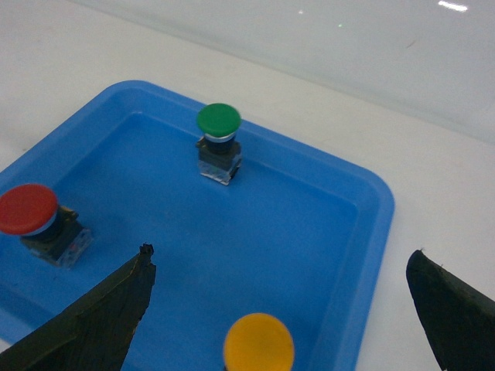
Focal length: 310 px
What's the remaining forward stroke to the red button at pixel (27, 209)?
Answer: 92 mm
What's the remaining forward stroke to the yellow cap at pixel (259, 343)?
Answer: 27 mm
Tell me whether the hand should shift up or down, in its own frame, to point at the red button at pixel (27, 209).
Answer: down
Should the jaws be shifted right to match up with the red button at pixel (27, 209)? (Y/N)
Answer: N
